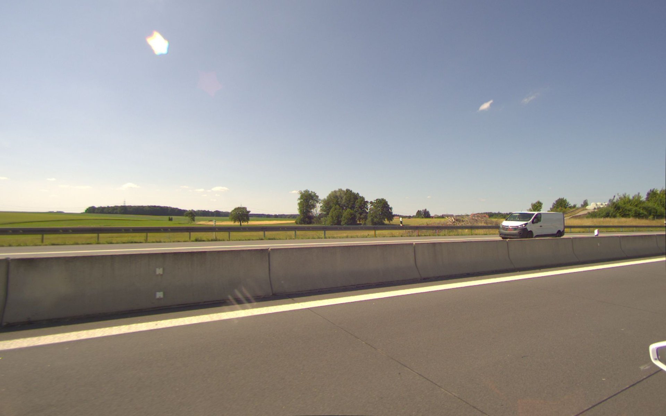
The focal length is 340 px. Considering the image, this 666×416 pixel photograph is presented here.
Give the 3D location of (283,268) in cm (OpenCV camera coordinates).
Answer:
(-96, 103, 626)

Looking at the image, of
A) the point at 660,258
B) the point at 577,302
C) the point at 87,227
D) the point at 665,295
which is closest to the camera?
the point at 577,302

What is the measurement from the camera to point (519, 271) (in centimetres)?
858

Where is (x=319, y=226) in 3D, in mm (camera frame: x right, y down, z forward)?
(-1037, 955, 21766)

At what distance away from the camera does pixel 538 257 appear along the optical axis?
10.3 metres

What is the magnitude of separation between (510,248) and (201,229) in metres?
14.9

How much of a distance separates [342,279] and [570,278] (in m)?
5.43

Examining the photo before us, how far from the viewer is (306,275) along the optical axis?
6.42 m

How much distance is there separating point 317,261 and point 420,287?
2067 millimetres

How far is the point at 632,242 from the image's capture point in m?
14.0

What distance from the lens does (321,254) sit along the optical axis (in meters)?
6.69

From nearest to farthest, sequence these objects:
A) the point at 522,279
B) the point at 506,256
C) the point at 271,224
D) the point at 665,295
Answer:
the point at 665,295 < the point at 522,279 < the point at 506,256 < the point at 271,224

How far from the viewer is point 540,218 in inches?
913

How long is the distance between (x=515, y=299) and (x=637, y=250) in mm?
12036

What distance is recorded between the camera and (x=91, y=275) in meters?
4.78

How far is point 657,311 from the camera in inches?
211

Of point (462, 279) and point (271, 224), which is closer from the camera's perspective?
point (462, 279)

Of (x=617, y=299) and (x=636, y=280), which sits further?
(x=636, y=280)

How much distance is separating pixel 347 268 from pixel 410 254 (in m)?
1.73

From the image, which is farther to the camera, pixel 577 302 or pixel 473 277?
pixel 473 277

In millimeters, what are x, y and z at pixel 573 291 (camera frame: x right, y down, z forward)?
(4603, 1511, 6607)

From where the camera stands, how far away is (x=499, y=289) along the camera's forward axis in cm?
657

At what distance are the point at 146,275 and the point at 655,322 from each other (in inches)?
292
